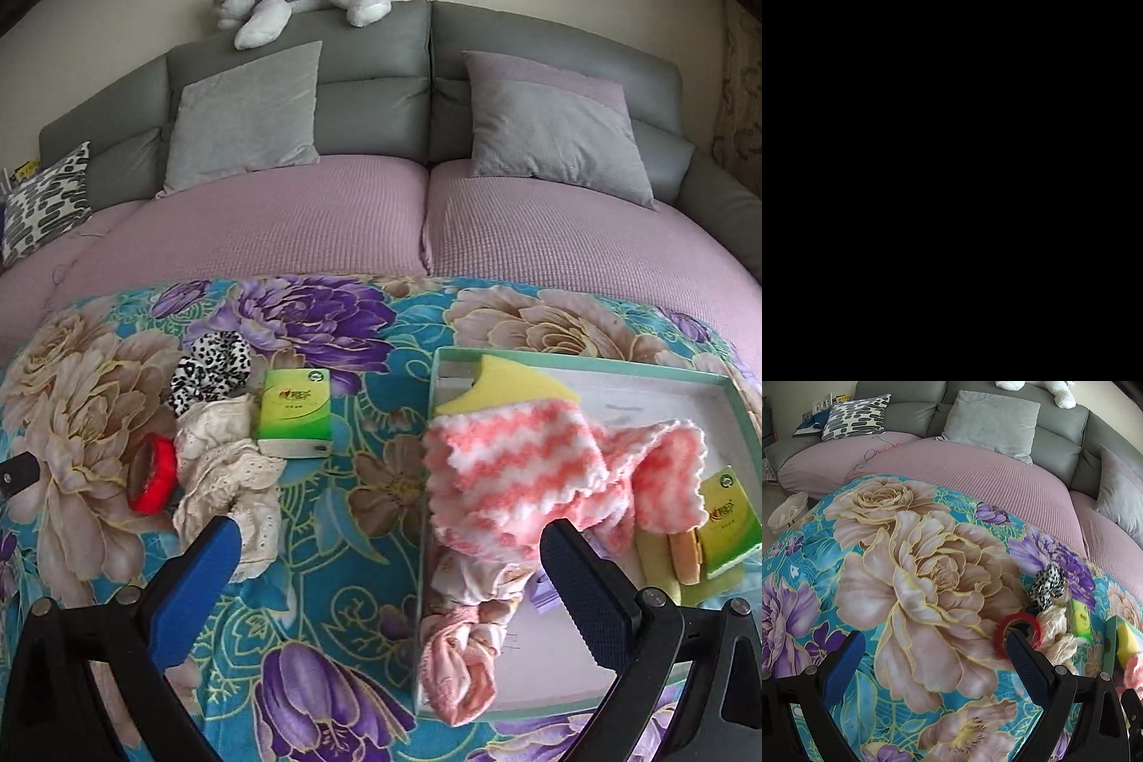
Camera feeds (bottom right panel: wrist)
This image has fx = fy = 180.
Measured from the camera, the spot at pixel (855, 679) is 15 cm away.
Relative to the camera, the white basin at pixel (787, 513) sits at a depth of 56 cm.
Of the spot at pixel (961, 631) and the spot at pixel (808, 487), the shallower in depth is the spot at pixel (961, 631).
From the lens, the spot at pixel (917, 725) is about 13 cm away.
